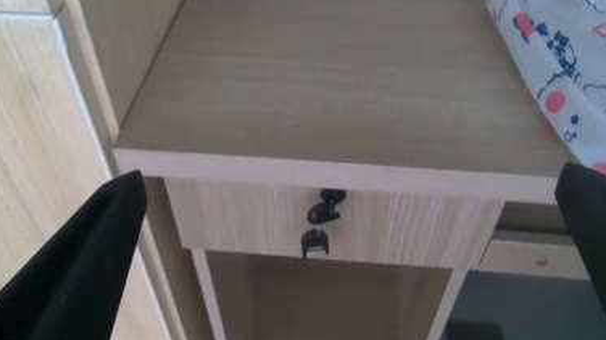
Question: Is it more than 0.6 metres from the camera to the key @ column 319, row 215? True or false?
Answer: false

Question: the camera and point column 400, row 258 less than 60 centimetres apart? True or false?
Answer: true

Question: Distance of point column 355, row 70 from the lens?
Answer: 48.4 centimetres or so.

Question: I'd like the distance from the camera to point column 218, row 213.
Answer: Looks like 46.8 centimetres.

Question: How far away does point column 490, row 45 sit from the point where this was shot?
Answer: I'd estimate 51.4 centimetres.

